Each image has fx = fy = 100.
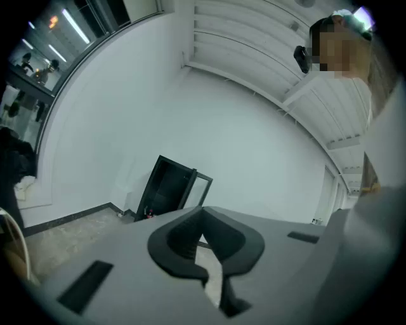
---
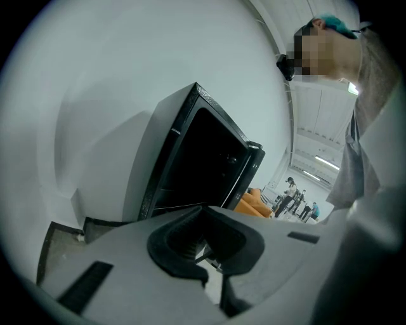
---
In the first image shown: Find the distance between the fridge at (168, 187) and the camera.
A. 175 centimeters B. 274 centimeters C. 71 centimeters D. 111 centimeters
D
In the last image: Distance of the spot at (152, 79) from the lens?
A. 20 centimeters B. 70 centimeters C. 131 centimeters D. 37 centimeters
D
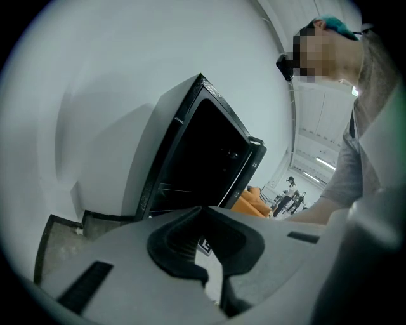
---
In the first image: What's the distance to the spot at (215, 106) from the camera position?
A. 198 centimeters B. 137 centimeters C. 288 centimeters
B
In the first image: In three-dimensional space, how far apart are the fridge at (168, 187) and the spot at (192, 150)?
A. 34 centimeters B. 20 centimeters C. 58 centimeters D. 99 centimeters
C
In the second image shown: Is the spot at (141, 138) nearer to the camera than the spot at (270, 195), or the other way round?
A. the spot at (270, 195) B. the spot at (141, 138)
B
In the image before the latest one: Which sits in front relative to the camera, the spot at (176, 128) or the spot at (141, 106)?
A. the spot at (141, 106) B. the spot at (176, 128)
B
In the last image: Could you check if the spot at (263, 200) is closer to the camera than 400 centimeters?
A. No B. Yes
B
